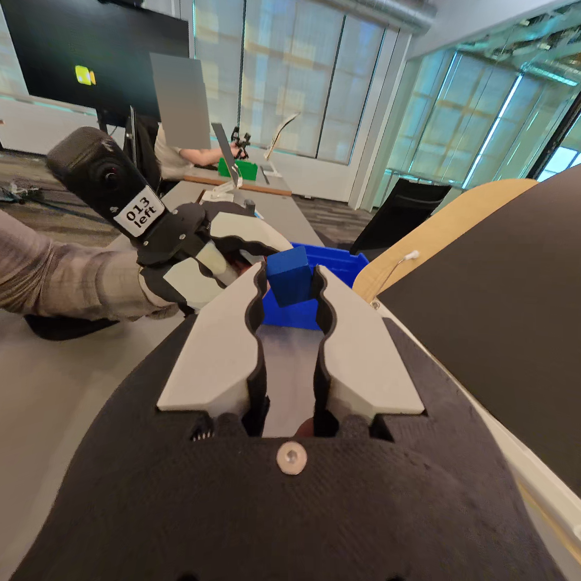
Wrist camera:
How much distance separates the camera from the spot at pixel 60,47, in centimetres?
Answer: 251.1 centimetres.
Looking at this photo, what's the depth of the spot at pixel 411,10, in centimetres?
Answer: 333.6 centimetres.
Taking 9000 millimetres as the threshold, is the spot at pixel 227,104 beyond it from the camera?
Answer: Nope.
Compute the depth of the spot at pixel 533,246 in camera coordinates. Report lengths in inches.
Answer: 9.0 inches.
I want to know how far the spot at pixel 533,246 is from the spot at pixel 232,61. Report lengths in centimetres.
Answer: 520.2 centimetres.
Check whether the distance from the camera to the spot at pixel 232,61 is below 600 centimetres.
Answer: Yep.
